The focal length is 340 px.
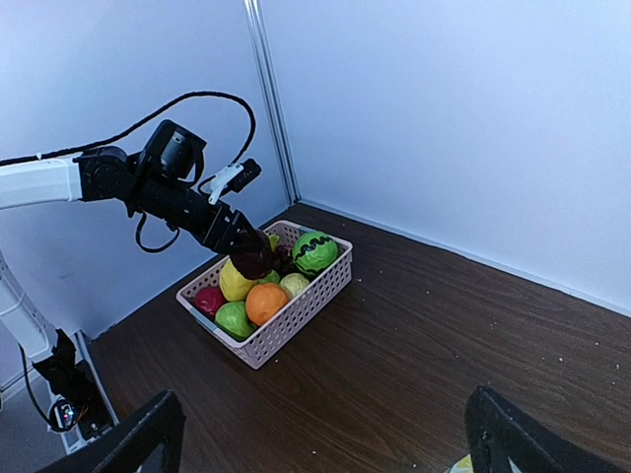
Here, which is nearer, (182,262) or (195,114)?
(195,114)

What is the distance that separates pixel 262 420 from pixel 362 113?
0.64 m

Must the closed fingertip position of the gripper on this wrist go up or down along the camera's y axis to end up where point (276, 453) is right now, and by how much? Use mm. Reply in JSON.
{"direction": "down", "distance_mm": 250}

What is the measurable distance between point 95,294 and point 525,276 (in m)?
0.95

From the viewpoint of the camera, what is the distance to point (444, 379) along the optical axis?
44.9 centimetres

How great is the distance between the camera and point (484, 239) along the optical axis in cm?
64.7

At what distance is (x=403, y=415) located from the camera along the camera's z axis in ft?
1.36

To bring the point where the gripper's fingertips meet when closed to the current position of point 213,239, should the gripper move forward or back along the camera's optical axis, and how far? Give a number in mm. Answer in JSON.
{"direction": "forward", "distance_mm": 351}

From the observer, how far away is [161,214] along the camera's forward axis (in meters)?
0.41

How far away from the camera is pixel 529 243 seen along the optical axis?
572 millimetres

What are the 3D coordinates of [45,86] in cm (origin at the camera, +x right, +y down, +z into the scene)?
(-54.0, -29.2, 45.6)

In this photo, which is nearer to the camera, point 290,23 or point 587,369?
point 587,369

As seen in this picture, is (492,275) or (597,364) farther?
(492,275)

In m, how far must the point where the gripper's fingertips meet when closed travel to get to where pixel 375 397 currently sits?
0.41

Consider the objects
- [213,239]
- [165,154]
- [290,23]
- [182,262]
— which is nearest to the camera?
[165,154]

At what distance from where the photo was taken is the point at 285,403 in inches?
18.16

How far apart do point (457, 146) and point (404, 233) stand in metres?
0.26

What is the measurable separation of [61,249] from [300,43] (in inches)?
28.54

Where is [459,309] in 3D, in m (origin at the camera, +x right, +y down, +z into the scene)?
(0.250, 0.135, 0.555)

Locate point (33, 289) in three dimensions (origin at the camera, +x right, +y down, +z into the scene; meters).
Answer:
(-0.629, 0.120, 0.536)

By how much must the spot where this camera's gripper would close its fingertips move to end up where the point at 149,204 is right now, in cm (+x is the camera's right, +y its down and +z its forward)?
(-22.5, -9.4, 30.5)

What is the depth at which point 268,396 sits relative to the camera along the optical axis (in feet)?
1.56

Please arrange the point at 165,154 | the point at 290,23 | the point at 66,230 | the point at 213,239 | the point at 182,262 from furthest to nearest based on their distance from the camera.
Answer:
1. the point at 182,262
2. the point at 290,23
3. the point at 66,230
4. the point at 213,239
5. the point at 165,154

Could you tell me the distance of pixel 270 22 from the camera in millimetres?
738

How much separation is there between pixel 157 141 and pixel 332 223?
0.55 meters

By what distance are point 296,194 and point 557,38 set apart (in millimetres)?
812

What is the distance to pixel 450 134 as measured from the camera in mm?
591
